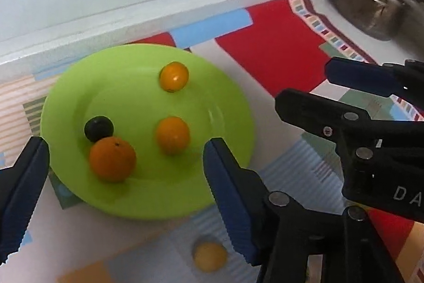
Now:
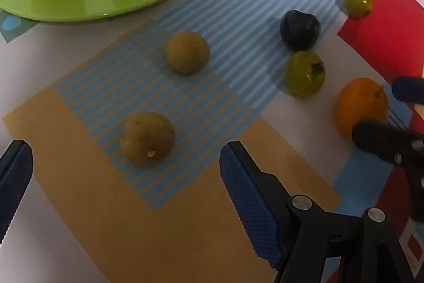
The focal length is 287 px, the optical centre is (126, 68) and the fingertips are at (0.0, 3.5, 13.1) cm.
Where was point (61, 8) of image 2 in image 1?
[114, 196]
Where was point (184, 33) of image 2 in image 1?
[213, 237]
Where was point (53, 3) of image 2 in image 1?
[108, 188]
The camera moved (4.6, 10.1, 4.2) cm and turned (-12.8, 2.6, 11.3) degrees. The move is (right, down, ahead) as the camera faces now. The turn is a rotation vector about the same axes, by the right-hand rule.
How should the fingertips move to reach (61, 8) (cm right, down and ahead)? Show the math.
Match in image 1: (114, 196)
Lens distortion: too large to triangulate
Estimated depth ≈ 19.8 cm
Right of the camera = (x − centre x) × depth / focal length = (61 − 126) × 19.8 / 287 = -4.5 cm
Down from the camera = (y − centre y) × depth / focal length = (8 − 68) × 19.8 / 287 = -4.1 cm
From the fingertips = (right, down, depth) − fingertips = (-4.5, -4.1, 19.8) − (0.0, 3.5, 13.1) = (-4.5, -7.6, 6.7) cm
Between the fingers? no
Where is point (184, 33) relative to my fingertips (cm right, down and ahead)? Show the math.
Match in image 1: (213, 237)
Lens distortion: too large to triangulate
Estimated depth ≈ 17.1 cm
Right of the camera = (x − centre x) × depth / focal length = (184 − 126) × 17.1 / 287 = 3.5 cm
Down from the camera = (y − centre y) × depth / focal length = (33 − 68) × 17.1 / 287 = -2.1 cm
From the fingertips = (right, down, depth) − fingertips = (3.5, -2.1, 17.1) − (0.0, 3.5, 13.1) = (3.5, -5.6, 4.0) cm
Between the fingers? no
